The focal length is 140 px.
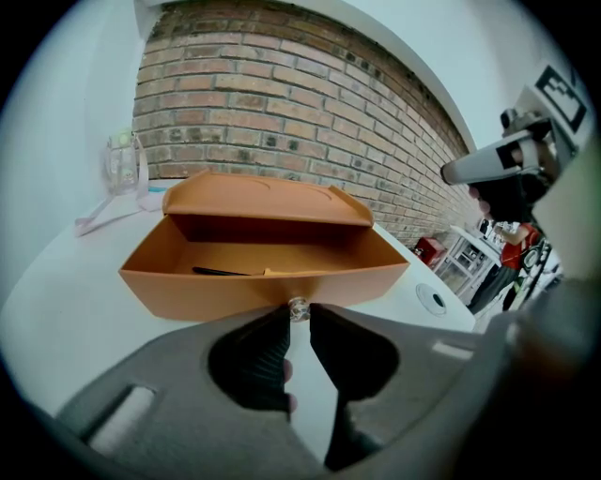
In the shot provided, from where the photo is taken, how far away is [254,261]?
6.37 inches

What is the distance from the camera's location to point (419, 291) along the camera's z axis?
17.9 centimetres

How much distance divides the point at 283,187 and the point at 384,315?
0.737ft

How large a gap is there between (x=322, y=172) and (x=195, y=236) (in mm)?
503

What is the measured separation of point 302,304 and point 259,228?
0.399 feet

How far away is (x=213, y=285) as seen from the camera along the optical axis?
0.296ft

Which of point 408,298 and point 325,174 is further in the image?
point 325,174

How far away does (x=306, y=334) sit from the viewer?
0.111 m

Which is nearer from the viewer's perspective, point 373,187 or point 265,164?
point 265,164

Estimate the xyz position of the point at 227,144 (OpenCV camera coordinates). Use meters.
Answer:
(-0.233, -0.300, 0.386)

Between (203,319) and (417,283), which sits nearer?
(203,319)

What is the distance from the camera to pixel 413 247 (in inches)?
45.10

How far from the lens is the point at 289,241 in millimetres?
205

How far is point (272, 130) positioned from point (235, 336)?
1.743 ft

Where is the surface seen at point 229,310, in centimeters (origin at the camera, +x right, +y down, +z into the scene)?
(-5.9, 6.3, 10.5)

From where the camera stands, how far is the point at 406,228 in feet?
3.019

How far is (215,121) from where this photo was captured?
0.332m

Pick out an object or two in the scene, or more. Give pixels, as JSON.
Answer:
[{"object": "small clear knob", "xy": [299, 308]}]
